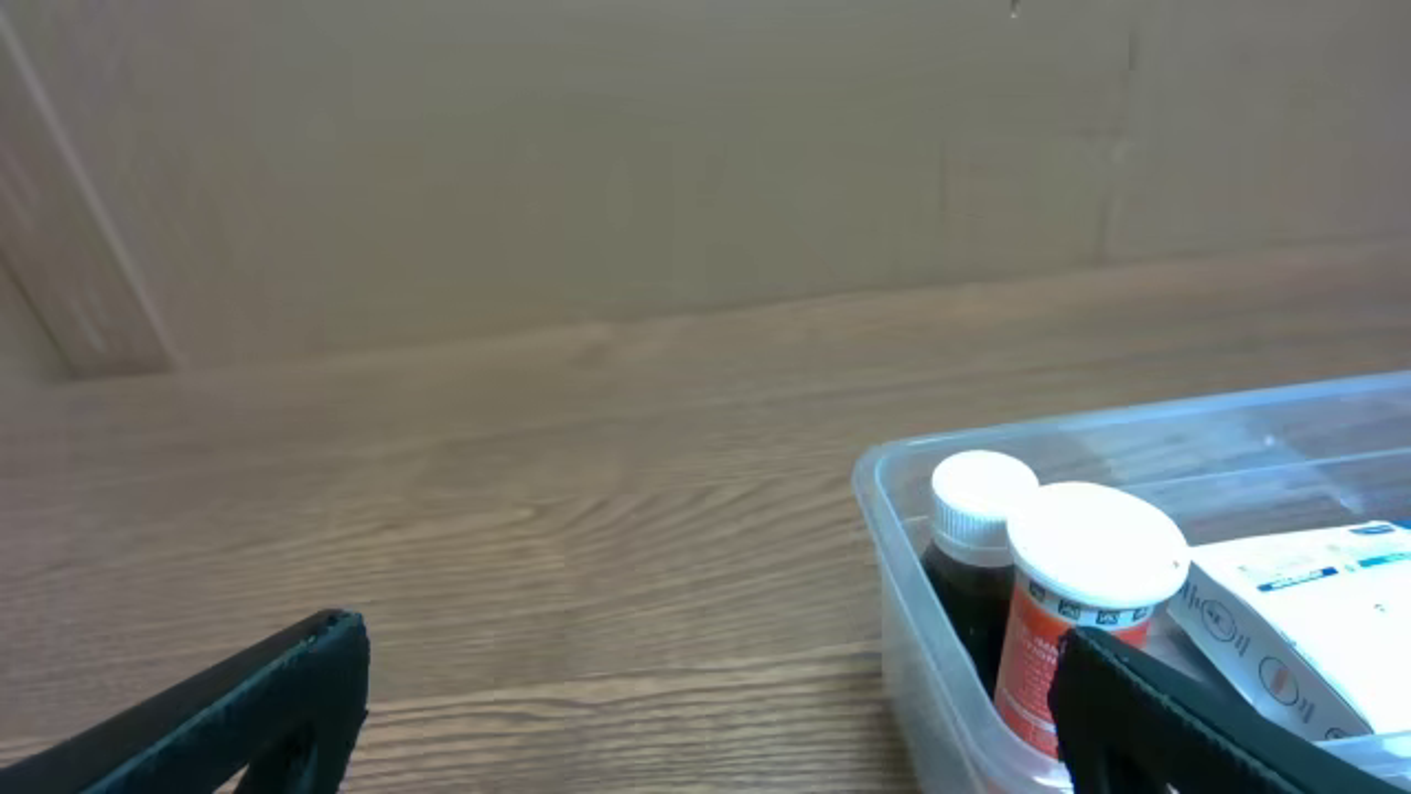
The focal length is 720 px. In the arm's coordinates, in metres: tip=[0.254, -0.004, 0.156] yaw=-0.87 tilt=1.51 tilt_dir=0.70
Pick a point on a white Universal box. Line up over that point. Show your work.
White Universal box: at (1290, 605)
Going straight down, the gripper lands: below the image
Offset right in the image ≈ 0.192 m
Offset up in the image ≈ 0.109 m
Image right, in the arm's axes = (cos(yaw), sin(yaw)) = (cos(-0.87), sin(-0.87)) = (0.645, -0.764)
Image up, in the arm's axes = (-sin(yaw), cos(yaw)) = (0.764, 0.645)
Move = offset right × image right + offset up × image up = 0.192 × (0.645, -0.764) + 0.109 × (0.764, 0.645) = (0.207, -0.076) m
Target = tip + move = (0.254, -0.004) + (0.207, -0.076) = (0.461, -0.080) m
Length of the move = √(0.207² + (-0.076)²) = 0.221 m
Lined up before the move (within 0.02 m)? 0.221 ≥ 0.02, so no
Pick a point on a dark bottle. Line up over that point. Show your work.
Dark bottle: at (982, 481)
Going straight down, the gripper lands: below the image
Offset right in the image ≈ 0.075 m
Offset up in the image ≈ 0.099 m
Image right, in the arm's axes = (cos(yaw), sin(yaw)) = (cos(-0.87), sin(-0.87)) = (0.645, -0.764)
Image up, in the arm's axes = (-sin(yaw), cos(yaw)) = (0.764, 0.645)
Move = offset right × image right + offset up × image up = 0.075 × (0.645, -0.764) + 0.099 × (0.764, 0.645) = (0.124, 0.007) m
Target = tip + move = (0.254, -0.004) + (0.124, 0.007) = (0.378, 0.003) m
Length of the move = √(0.124² + 0.007²) = 0.124 m
Lined up before the move (within 0.02 m)? 0.124 ≥ 0.02, so no
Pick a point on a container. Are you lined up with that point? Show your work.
Container: at (1266, 462)
Going straight down, the gripper lands: below the image
Offset right in the image ≈ 0.206 m
Offset up in the image ≈ 0.156 m
Image right, in the arm's axes = (cos(yaw), sin(yaw)) = (cos(-0.87), sin(-0.87)) = (0.645, -0.764)
Image up, in the arm's axes = (-sin(yaw), cos(yaw)) = (0.764, 0.645)
Move = offset right × image right + offset up × image up = 0.206 × (0.645, -0.764) + 0.156 × (0.764, 0.645) = (0.252, -0.057) m
Target = tip + move = (0.254, -0.004) + (0.252, -0.057) = (0.506, -0.061) m
Length of the move = √(0.252² + (-0.057)²) = 0.258 m
Lined up (within 0.02 m)? 0.258 ≥ 0.02, so no
